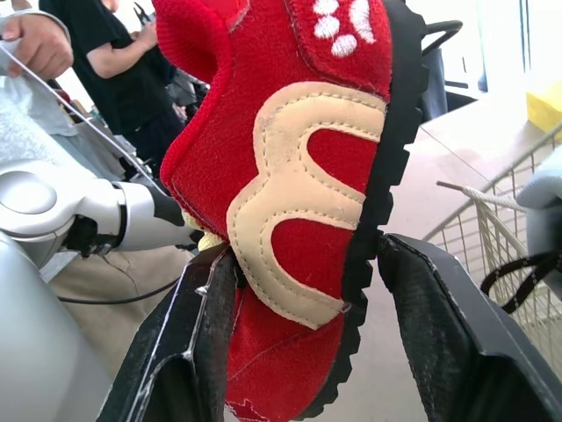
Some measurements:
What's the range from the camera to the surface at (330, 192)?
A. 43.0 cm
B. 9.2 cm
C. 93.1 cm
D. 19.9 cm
B. 9.2 cm
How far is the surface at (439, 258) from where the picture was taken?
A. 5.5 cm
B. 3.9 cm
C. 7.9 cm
C. 7.9 cm
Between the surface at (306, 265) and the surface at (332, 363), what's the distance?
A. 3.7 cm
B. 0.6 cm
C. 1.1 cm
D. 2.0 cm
A. 3.7 cm
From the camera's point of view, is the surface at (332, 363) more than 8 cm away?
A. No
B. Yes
B. Yes
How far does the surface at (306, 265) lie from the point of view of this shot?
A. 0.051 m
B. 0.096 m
B. 0.096 m
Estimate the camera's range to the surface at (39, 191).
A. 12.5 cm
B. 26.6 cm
B. 26.6 cm
